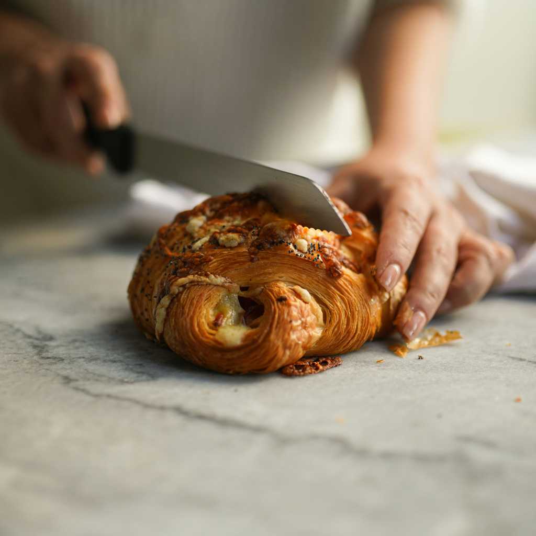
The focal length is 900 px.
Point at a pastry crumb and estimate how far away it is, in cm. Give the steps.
Location: (425, 341)
Edge pixels: (391, 350), (459, 332)
Apparent span = √((459 - 391)² + (350 - 332)²) = 70 px
Physical span ≈ 3.4 cm
Distance from the camera = focal length × physical span / apparent span = 900 × 3.4 / 70 = 43.7 cm
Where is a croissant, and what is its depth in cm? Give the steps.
Location: (259, 287)
Edge pixels: (130, 283), (404, 291)
Apparent span = √((404 - 130)² + (291 - 283)²) = 274 px
Physical span ≈ 12.4 cm
Distance from the camera = focal length × physical span / apparent span = 900 × 12.4 / 274 = 40.7 cm
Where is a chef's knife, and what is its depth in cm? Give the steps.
Location: (216, 175)
Edge pixels: (86, 134), (347, 224)
Apparent span = √((347 - 86)² + (224 - 134)²) = 276 px
Physical span ≈ 14.9 cm
Distance from the camera = focal length × physical span / apparent span = 900 × 14.9 / 276 = 48.6 cm
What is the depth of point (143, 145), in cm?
56.9
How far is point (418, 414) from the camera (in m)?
0.37
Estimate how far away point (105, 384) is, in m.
0.39
